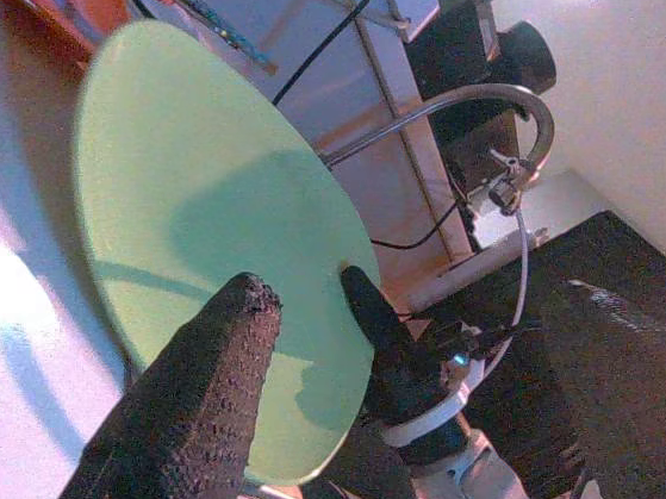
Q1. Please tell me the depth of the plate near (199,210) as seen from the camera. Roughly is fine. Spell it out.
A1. Two hundred fifty-two millimetres.

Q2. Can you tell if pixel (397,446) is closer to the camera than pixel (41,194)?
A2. Nope.

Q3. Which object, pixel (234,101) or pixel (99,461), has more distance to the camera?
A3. Pixel (234,101).

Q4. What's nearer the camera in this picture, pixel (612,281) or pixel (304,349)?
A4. Pixel (304,349).

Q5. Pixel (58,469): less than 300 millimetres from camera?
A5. Yep.

